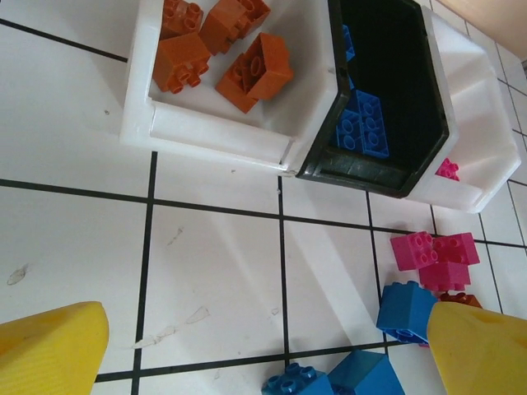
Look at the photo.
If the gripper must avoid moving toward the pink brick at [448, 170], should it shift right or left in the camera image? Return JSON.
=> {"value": "left"}
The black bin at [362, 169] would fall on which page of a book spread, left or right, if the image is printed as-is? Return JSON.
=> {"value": "right"}
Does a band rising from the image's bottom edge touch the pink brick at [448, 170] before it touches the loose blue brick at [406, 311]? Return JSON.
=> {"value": "no"}
